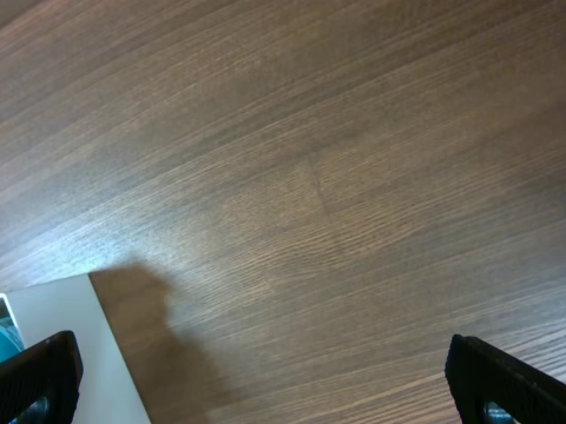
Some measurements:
1. What's the z-distance of pixel (181, 216) from the camera?
1: 14.9 in
2: 3.4 in
3: 7.1 in
1
2. Which is at a greater distance from the camera, pixel (367, 209) or pixel (40, 254)?
1: pixel (40, 254)
2: pixel (367, 209)
1
3. Tell me the distance between the camera and pixel (289, 65).
1: 25.3 in
2: 14.2 in
2
